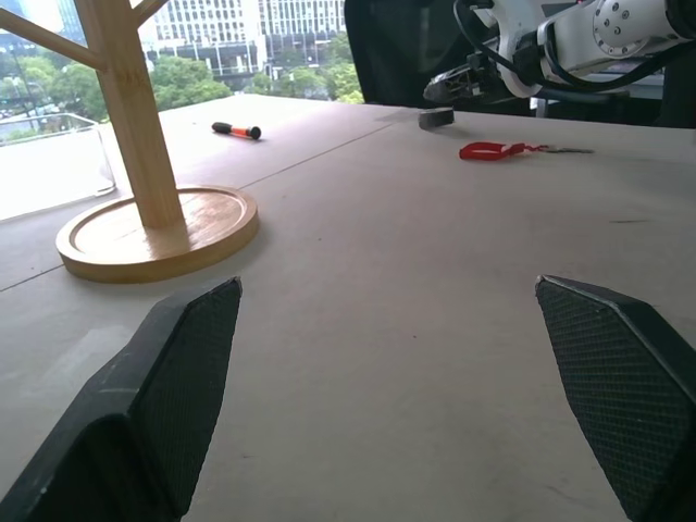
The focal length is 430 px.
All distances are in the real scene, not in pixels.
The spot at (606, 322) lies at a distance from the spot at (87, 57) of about 261 millimeters.
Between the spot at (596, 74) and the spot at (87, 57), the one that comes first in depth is the spot at (87, 57).
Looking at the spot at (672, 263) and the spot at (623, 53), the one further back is the spot at (623, 53).
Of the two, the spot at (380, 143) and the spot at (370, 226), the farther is the spot at (380, 143).
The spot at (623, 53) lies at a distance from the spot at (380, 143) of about 241 millimeters.
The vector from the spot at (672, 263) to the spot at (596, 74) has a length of 232 millimeters.
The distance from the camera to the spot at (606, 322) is 75 millimeters.
